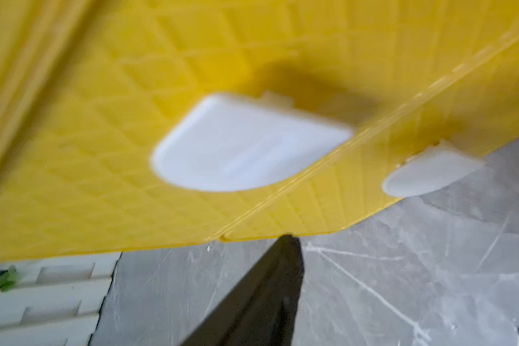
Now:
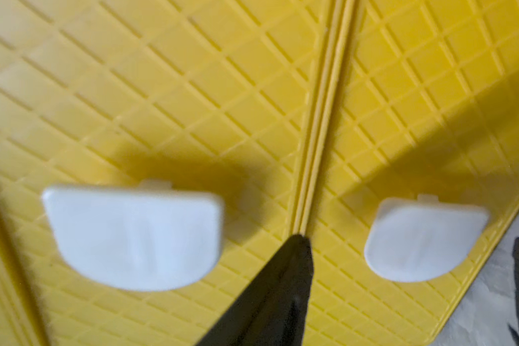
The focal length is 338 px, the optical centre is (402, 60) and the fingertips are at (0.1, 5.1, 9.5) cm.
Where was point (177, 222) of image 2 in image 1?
[306, 142]
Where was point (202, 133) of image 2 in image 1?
[359, 70]
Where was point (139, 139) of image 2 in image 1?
[304, 59]
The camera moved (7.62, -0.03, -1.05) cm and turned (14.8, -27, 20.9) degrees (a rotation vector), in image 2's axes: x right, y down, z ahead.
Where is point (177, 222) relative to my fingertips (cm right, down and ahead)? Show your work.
Match in image 1: (306, 142)
Lens distortion: small
Without the rotation = (306, 142) rotated by (-14.8, 27, -20.9) degrees = (522, 245)
Parallax in x = 522 - 177 = 345 px
Pixels from centre = 522 - 402 = 120 px
Depth = (focal length * move right - pixels from centre * move ahead) / parallax = (338 * 7.62 - 120 * (-1.05)) / 345 = (2575.56 - (-126)) / 345 = 2701.56 / 345 = 7.8 cm
Right of the camera: about -5.3 cm
Down from the camera: about 3.5 cm
Offset = (right, down, depth) - fingertips = (-5.3, 3.5, 7.8) - (0.1, 5.1, 9.5) = (-5.4, -1.6, -1.7) cm
Would closing now pinch that exact spot? no
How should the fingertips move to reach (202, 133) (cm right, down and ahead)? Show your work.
Match in image 1: (359, 70)
Lens distortion: small
Without the rotation = (359, 70) rotated by (-14.8, 27, -20.9) degrees = (547, 148)
Parallax in x = 547 - 202 = 345 px
Pixels from centre = 547 - 402 = 145 px
Depth = (focal length * move right - pixels from centre * move ahead) / parallax = (338 * 7.62 - 145 * (-1.05)) / 345 = (2575.56 - (-152.25)) / 345 = 2727.81 / 345 = 7.9 cm
Right of the camera = (x - centre x) * depth / focal length = (202 - 402) * 7.9 / 338 = -4.7 cm
Down from the camera = (y - centre y) * depth / focal length = (133 - 60) * 7.9 / 338 = 1.7 cm
Offset = (right, down, depth) - fingertips = (-4.7, 1.7, 7.9) - (0.1, 5.1, 9.5) = (-4.8, -3.4, -1.6) cm
Would closing now pinch that exact spot? no
